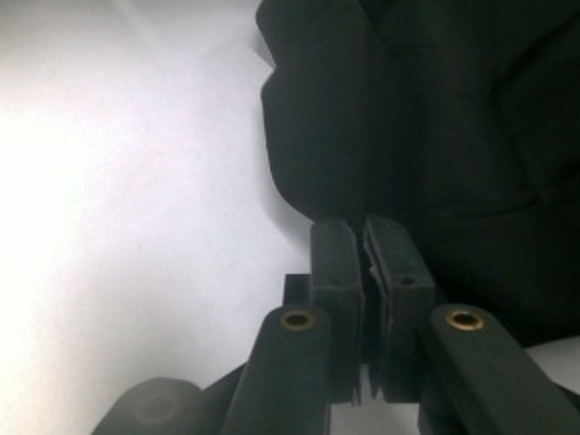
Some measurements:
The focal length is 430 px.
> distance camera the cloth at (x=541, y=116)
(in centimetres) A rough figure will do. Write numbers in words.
thirteen centimetres
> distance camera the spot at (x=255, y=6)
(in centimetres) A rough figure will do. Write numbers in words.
eighteen centimetres
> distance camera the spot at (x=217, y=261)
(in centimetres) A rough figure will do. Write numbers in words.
thirteen centimetres
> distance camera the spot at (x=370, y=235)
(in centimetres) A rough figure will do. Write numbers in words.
nine centimetres
